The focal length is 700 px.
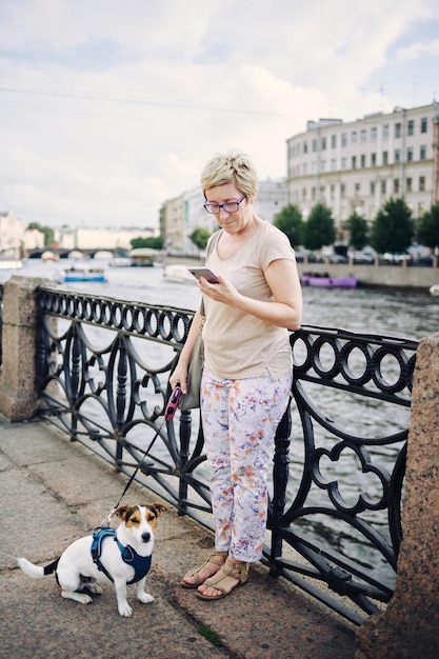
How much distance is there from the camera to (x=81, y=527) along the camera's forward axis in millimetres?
3398

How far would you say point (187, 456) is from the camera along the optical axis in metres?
3.68

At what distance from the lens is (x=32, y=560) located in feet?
10.0

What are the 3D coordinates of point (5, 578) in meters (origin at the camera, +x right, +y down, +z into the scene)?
(-0.89, 1.03, 2.90)

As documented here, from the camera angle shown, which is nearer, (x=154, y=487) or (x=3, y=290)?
(x=154, y=487)

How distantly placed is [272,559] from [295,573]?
4.5 inches

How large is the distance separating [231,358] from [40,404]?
10.9 feet

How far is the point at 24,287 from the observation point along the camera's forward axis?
5.49 meters

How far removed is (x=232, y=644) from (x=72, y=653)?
550mm

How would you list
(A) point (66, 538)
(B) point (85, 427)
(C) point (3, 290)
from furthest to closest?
(C) point (3, 290)
(B) point (85, 427)
(A) point (66, 538)

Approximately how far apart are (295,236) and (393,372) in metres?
57.6

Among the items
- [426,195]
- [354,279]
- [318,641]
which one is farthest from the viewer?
[426,195]

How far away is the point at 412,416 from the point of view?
2152mm

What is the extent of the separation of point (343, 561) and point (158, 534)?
1043mm

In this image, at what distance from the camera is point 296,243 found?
2827 inches

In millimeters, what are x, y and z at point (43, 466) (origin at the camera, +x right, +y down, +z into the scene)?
(-1098, 858, 4367)

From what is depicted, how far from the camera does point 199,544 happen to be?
3.30 meters

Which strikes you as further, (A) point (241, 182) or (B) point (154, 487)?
(B) point (154, 487)

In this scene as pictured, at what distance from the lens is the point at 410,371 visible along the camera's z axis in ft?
7.68

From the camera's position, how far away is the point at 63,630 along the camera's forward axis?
2520 millimetres

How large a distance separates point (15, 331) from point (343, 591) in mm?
3702

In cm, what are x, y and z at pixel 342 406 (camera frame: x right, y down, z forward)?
(221, 139, 1256)

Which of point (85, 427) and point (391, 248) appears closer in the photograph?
point (85, 427)
